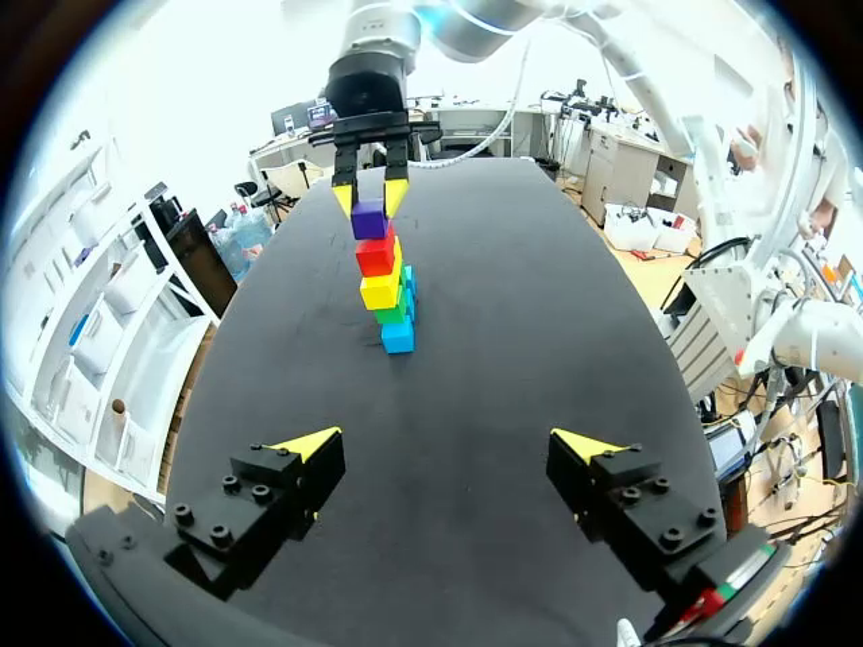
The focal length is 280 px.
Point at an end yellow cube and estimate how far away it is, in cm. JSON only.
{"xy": [379, 290], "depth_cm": 26.6}
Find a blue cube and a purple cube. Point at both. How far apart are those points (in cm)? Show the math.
Blue cube: at (397, 336), depth ~ 30.1 cm
Purple cube: at (370, 223), depth ~ 24.5 cm
Difference across the image ~ 10.8 cm
Depth difference = 30.1 - 24.5 = 5.6 cm
Distance = sqrt(difference across the image**2 + depth difference**2) = sqrt(10.8**2 + 5.6**2) = 12.2 cm
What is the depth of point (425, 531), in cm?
19.8
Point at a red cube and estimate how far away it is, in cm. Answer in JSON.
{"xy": [375, 255], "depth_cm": 25.4}
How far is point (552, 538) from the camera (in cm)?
18.3
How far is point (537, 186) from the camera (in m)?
0.602
